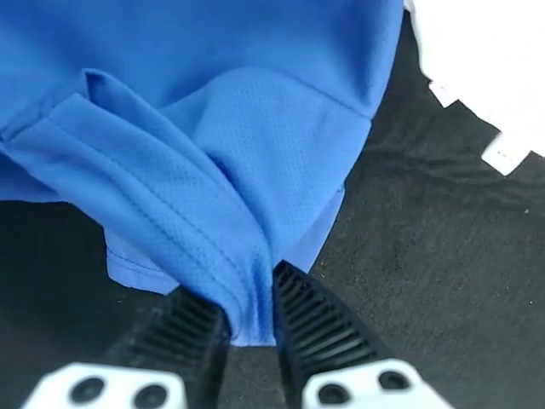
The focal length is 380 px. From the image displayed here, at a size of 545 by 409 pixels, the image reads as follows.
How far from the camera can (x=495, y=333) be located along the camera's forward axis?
0.823 feet

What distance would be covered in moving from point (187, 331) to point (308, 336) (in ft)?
0.097

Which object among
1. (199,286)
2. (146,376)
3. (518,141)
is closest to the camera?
(146,376)

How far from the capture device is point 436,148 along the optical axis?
0.205 meters

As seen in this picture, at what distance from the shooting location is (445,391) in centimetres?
27.0

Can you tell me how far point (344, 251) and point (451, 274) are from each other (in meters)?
0.068

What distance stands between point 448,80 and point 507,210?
0.332 ft

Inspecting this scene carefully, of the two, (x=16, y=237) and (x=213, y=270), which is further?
(x=16, y=237)

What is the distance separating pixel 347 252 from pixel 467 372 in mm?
128

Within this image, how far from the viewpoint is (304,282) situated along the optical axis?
113 millimetres

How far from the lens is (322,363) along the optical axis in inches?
3.38

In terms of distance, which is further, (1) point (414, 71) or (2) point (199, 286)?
(1) point (414, 71)

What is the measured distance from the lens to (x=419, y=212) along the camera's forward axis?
8.61 inches

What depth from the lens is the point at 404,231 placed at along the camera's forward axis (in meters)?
0.224

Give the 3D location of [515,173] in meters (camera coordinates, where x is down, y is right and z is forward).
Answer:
(-0.017, 0.127, 0.209)

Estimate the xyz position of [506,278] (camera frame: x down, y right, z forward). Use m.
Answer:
(0.045, 0.137, 0.235)

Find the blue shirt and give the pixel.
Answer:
[212, 128]

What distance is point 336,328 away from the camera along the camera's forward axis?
0.312ft
